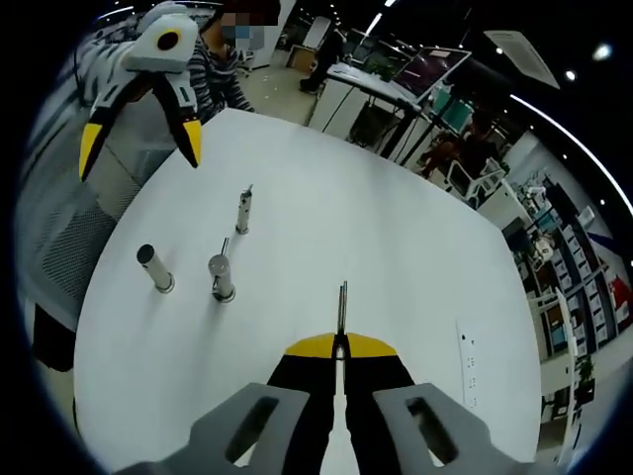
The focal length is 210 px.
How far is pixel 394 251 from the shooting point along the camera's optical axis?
1.134ft

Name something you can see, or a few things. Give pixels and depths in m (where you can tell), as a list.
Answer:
- loose cotter pin [341, 302]
- bare metal pin [154, 270]: 0.142 m

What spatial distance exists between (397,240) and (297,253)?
19.0 centimetres

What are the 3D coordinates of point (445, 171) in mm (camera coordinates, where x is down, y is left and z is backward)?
(-730, -1200, -1851)

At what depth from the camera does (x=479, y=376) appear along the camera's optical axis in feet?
0.860

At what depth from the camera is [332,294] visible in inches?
10.13

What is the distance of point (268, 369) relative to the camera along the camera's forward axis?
0.583ft

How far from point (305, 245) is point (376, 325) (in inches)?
5.60

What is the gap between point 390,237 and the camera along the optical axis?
362 millimetres

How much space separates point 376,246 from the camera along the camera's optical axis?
335mm

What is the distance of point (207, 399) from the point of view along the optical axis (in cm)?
13.3

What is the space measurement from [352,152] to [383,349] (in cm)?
48.8

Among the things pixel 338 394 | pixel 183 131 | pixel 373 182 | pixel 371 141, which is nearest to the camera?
pixel 183 131

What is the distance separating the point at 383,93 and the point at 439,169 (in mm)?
1824

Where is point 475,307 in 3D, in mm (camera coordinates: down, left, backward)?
(142, -317, -361)

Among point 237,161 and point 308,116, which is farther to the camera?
point 308,116

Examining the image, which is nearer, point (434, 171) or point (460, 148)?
point (460, 148)

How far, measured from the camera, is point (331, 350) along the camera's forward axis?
0.295 ft
